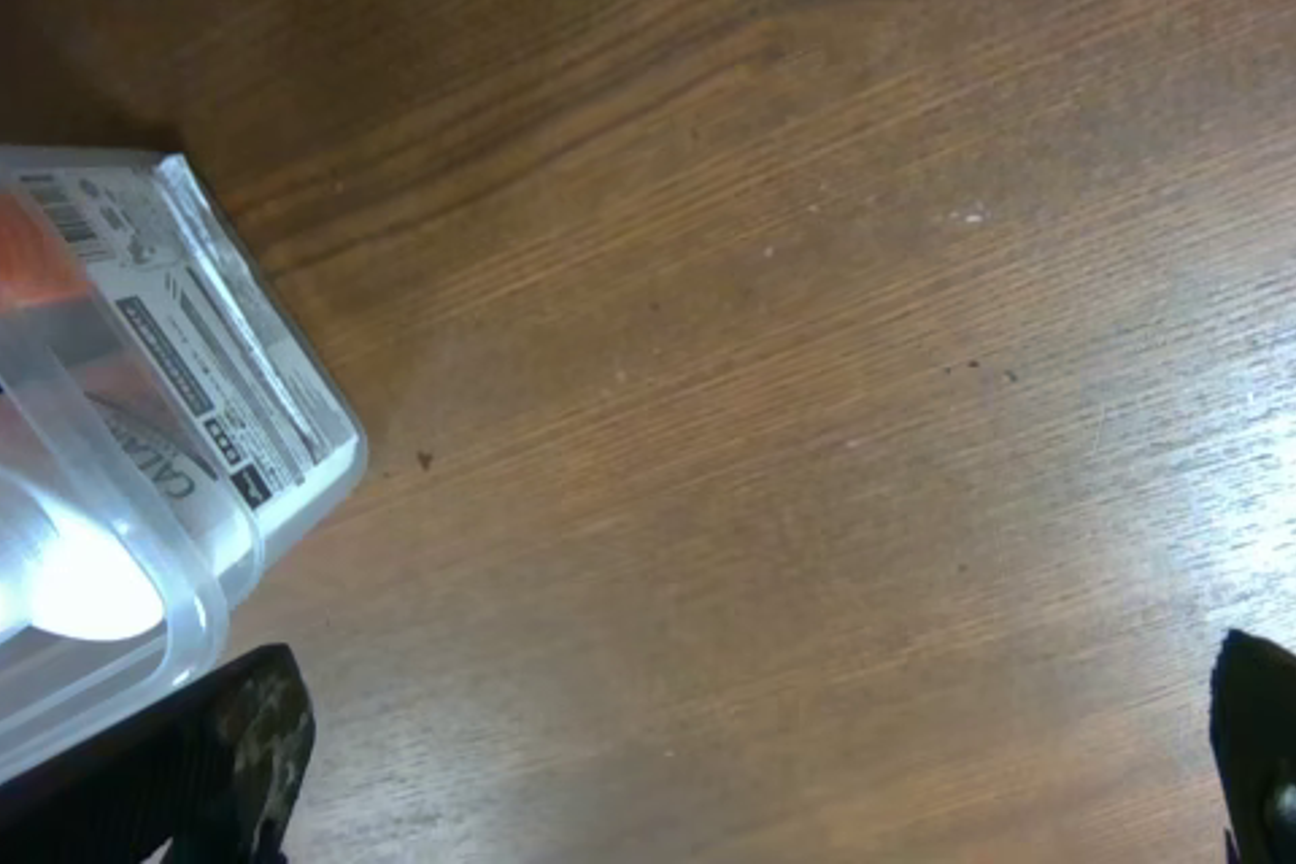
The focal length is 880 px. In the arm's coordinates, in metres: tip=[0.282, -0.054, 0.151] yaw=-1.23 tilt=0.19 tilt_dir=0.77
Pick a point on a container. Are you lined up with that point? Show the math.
Container: pixel (95, 500)
Going straight down, the gripper lands at: (774, 352)
Error right in the image ≈ -0.128 m
Error up in the image ≈ -0.010 m
Image right, in the arm's axes = (cos(yaw), sin(yaw)) = (cos(-1.23), sin(-1.23)) = (0.334, -0.942)
Image up, in the arm's axes = (-sin(yaw), cos(yaw)) = (0.942, 0.334)
Move = error right × image right + error up × image up = -0.128 × (0.334, -0.942) + (-0.010) × (0.942, 0.334) = (-0.052, 0.117) m
New position = tip + move = (0.282, -0.054) + (-0.052, 0.117) = (0.230, 0.063) m
Distance to move = √((-0.052)² + 0.117²) = 0.128 m
Lined up (within 0.02 m)? 0.128 ≥ 0.02, so no
